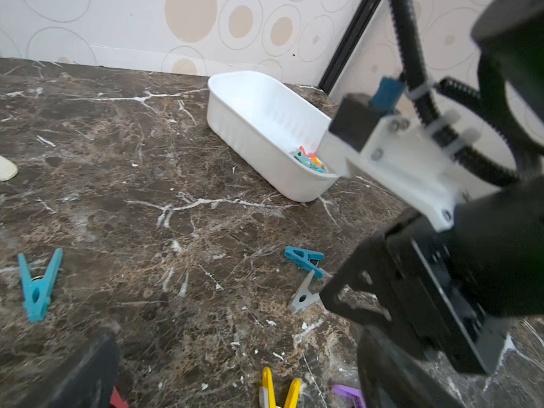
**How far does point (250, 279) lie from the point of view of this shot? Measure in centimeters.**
Depth: 28.1 centimeters.

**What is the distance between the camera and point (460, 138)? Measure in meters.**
The depth is 0.153 meters.

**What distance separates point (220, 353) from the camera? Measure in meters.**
Around 0.225 meters.

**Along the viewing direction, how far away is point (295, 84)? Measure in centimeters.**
About 68.8 centimeters.

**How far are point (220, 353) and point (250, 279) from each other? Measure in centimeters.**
7.5 centimeters or so.

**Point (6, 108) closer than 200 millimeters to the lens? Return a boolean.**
false

